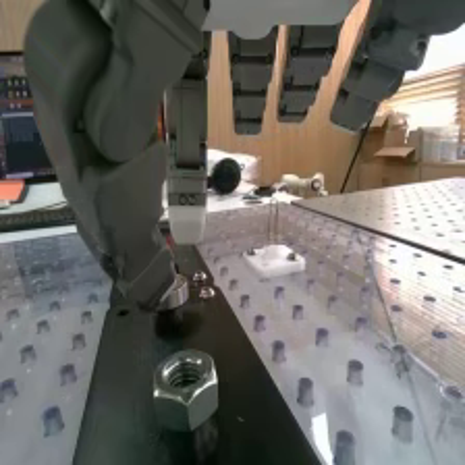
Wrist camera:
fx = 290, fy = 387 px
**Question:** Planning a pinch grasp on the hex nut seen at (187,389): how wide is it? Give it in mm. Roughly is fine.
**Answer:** roughly 18 millimeters

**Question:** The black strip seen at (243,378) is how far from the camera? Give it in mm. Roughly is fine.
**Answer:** roughly 109 millimeters

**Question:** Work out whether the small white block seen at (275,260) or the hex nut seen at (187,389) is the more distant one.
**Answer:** the small white block

